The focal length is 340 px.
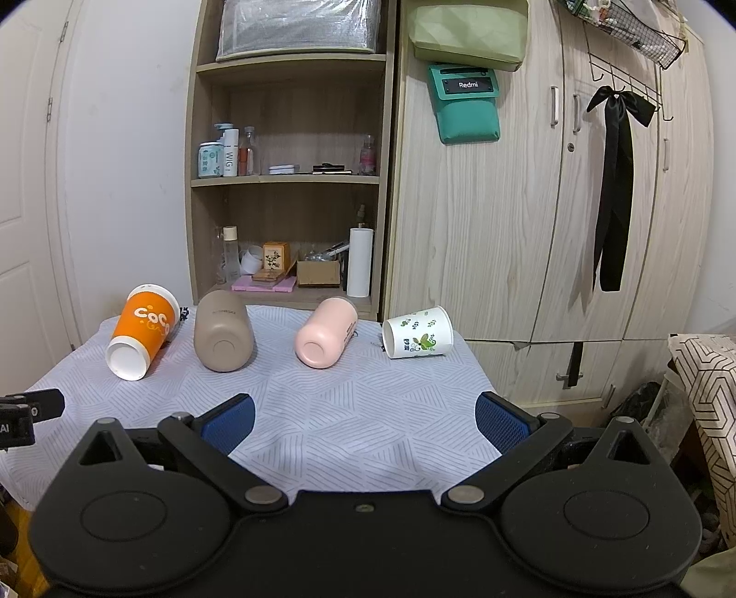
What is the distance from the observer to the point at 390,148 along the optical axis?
0.71 m

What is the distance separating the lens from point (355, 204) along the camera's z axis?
100.1cm

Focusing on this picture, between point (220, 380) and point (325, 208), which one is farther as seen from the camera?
point (325, 208)

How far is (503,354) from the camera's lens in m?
0.83

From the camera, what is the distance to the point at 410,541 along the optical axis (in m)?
0.05

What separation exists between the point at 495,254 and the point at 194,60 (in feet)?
2.87

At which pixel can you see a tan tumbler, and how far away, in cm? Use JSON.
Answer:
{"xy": [224, 336], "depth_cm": 37.2}

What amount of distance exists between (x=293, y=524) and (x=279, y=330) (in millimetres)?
459

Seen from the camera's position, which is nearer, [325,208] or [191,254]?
[191,254]

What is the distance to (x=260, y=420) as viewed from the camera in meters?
0.32

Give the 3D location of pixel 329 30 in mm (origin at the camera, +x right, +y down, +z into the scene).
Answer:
(-76, -646, 562)

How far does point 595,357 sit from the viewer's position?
2.820 feet

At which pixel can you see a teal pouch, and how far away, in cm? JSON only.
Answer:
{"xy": [465, 104], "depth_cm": 56.6}

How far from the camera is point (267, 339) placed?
472mm

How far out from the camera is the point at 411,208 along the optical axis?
69.0 centimetres

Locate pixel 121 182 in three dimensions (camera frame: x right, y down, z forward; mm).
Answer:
(-938, -527, 1004)

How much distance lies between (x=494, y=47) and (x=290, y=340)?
2.088 ft

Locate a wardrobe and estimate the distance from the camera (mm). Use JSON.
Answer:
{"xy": [528, 229], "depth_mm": 704}

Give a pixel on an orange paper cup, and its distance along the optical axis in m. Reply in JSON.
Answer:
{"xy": [143, 330], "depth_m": 0.364}

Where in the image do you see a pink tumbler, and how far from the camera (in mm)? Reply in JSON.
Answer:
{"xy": [325, 338], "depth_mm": 402}

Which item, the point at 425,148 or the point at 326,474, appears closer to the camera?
the point at 326,474

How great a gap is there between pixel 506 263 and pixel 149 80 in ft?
4.48
